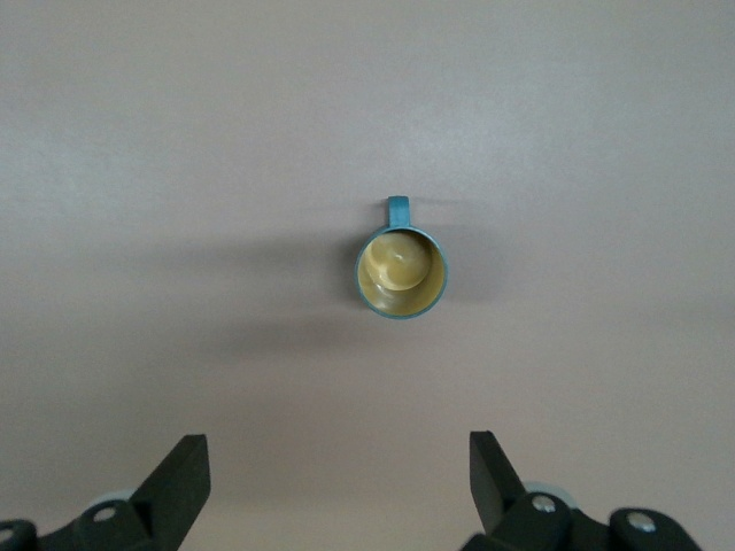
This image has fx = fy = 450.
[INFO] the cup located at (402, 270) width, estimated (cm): 9.2
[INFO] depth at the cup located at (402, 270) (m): 0.472
